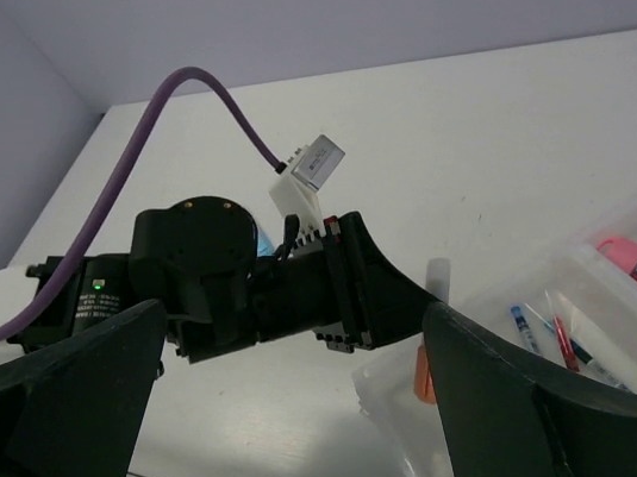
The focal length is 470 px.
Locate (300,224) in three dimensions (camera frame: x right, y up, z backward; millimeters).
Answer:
(-13, 10, -342)

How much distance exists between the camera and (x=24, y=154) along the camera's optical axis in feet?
3.095

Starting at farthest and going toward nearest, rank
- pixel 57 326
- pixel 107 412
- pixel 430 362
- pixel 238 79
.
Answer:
pixel 238 79
pixel 57 326
pixel 430 362
pixel 107 412

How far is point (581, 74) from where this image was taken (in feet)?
2.150

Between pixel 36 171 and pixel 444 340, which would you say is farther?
pixel 36 171

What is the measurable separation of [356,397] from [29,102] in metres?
0.908

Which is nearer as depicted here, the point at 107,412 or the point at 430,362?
the point at 107,412

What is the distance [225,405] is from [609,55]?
0.695m

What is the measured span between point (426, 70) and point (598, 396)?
772mm

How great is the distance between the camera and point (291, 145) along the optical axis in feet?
2.549

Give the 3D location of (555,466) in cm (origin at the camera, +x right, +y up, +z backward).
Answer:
(3.5, -3.4, -6.9)

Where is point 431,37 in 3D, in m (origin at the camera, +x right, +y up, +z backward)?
(0.182, 0.324, -0.763)

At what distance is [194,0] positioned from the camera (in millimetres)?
806

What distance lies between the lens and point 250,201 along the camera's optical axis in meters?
0.728

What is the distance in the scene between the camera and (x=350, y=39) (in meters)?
0.800

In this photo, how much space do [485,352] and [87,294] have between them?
252 mm

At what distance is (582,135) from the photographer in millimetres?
594

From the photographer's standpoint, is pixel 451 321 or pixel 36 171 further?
pixel 36 171

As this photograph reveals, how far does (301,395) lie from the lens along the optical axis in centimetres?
51.9

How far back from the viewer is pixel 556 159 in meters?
0.585

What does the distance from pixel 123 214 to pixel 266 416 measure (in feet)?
1.583

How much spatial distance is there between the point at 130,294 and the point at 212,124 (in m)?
0.655

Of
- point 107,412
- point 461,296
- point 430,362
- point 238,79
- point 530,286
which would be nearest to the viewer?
point 107,412
